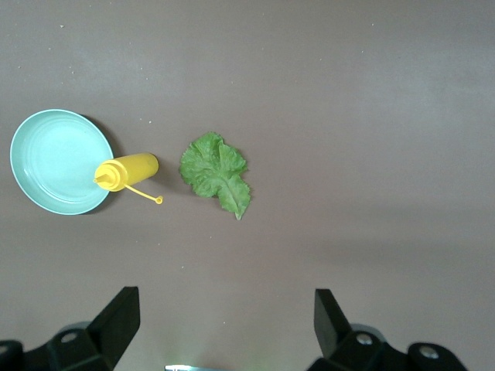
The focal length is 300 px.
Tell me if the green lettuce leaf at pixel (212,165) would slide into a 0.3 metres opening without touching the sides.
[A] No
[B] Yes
[B] Yes
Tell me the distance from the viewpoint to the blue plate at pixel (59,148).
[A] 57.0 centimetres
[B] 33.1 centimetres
[A] 57.0 centimetres
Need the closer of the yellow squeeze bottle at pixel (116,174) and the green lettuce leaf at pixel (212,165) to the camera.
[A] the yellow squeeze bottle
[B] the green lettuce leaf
[A] the yellow squeeze bottle
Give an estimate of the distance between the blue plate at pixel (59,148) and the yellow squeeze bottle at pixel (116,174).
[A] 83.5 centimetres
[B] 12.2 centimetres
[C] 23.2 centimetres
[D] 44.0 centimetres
[C] 23.2 centimetres
